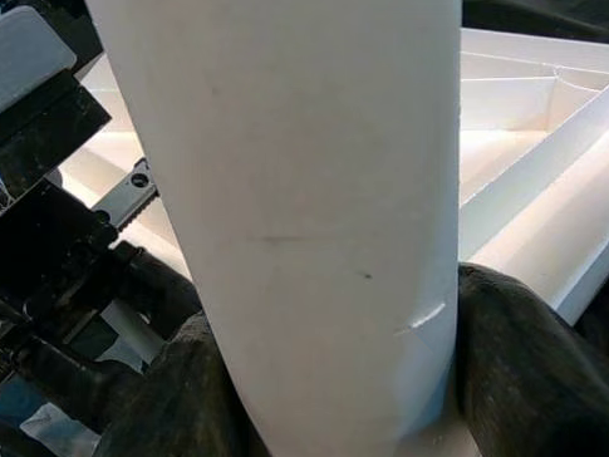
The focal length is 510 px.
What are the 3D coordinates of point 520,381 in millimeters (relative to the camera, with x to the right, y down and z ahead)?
(26, 18, 61)

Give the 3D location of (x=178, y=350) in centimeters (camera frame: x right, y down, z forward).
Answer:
(-1.7, 1.7, 6.9)

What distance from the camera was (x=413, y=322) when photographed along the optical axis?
6.0cm

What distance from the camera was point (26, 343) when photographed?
0.141 metres

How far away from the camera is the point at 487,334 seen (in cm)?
6.7

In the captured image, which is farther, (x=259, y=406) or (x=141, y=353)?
(x=141, y=353)

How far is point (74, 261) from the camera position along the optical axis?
146 mm

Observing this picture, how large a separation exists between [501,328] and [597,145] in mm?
290

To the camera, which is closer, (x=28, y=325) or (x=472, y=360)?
(x=472, y=360)

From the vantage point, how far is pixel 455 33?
0.055 metres

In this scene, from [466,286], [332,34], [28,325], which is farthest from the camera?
[28,325]

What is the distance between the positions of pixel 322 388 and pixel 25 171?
6.9cm

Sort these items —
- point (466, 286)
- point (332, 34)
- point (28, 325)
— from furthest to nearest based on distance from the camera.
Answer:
point (28, 325)
point (466, 286)
point (332, 34)

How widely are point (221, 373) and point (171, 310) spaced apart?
0.355 feet

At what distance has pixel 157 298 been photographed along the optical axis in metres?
0.169

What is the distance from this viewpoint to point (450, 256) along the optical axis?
61 mm

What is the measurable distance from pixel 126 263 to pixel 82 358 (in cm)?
3.3

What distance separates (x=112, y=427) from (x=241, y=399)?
0.055ft

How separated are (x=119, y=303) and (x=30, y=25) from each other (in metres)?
0.099

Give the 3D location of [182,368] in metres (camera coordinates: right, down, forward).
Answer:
(-0.016, 0.019, 0.066)

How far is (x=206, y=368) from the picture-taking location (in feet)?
0.217

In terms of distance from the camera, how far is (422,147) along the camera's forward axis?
0.055 metres

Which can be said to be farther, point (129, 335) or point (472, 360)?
point (129, 335)
